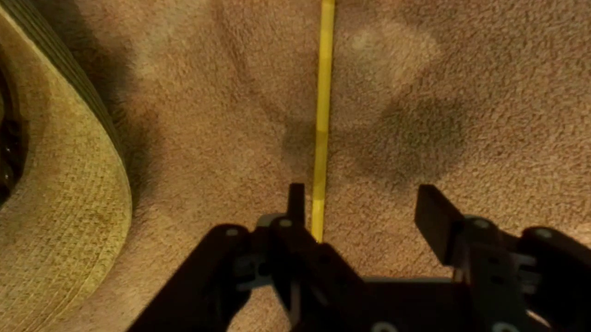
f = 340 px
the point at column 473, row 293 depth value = 8cm
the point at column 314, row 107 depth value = 19cm
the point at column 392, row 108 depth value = 19cm
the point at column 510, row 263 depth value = 9cm
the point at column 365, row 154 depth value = 20cm
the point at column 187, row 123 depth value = 20cm
